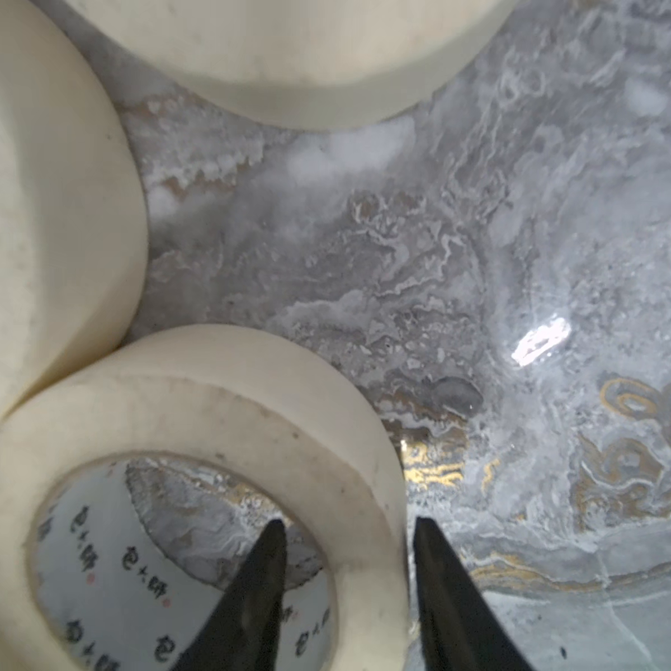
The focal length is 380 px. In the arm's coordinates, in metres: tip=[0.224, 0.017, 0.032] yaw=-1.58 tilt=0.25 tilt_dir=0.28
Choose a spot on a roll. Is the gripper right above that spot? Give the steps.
Roll: pixel (19, 129)
Spot straight below the gripper: (356, 543)
Error right in the image: about -0.065 m
Error up in the image: about 0.088 m
Image right, in the arm's axes = (cos(yaw), sin(yaw)) = (cos(-1.58), sin(-1.58)) = (-0.009, -1.000)
Image up, in the arm's axes = (-sin(yaw), cos(yaw)) = (1.000, -0.009)
Move = error right * image right + error up * image up = -0.065 * (-0.009, -1.000) + 0.088 * (1.000, -0.009) = (0.089, 0.064) m
New position = tip + move = (0.224, 0.017) + (0.089, 0.064) = (0.313, 0.081) m
Distance to move = sqrt(0.089^2 + 0.064^2) = 0.110 m
Lined up (within 0.02 m)? 0.110 >= 0.02, so no
